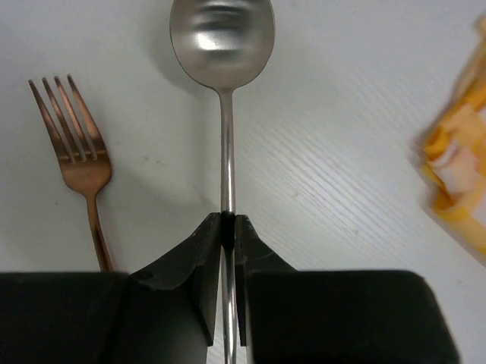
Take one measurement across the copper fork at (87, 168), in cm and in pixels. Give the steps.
Actual size ≈ 2.6 cm
Edges: (63, 178), (109, 161)
Apparent size = sqrt((109 - 63)^2 + (178 - 161)^2) = 49 px
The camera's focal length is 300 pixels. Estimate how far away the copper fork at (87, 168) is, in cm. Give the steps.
Depth = focal length * actual size / apparent size = 300 * 2.6 / 49 = 15.9 cm
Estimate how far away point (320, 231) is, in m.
0.189
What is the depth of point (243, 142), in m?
0.176
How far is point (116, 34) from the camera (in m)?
0.159
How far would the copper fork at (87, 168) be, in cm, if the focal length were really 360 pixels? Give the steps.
Depth = focal length * actual size / apparent size = 360 * 2.6 / 49 = 19.1 cm
